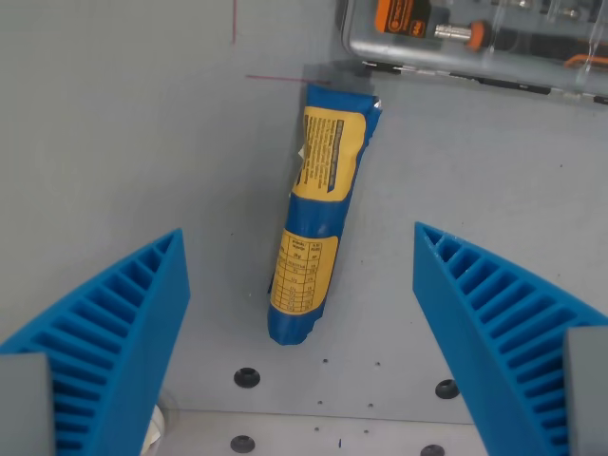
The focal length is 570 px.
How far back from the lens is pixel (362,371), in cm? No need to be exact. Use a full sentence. Pixel (362,371) lies at roughly 40 centimeters from the camera.
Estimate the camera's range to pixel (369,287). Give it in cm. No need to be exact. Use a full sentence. The distance from the camera to pixel (369,287) is 37 centimeters.
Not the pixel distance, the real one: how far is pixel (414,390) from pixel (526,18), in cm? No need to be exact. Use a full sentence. Going straight from pixel (414,390) to pixel (526,18) covers 25 centimeters.
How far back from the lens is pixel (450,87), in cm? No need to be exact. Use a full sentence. From the lens, pixel (450,87) is about 31 centimeters away.
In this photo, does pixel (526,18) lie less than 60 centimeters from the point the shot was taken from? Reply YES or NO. YES
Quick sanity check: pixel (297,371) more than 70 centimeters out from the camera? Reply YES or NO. NO
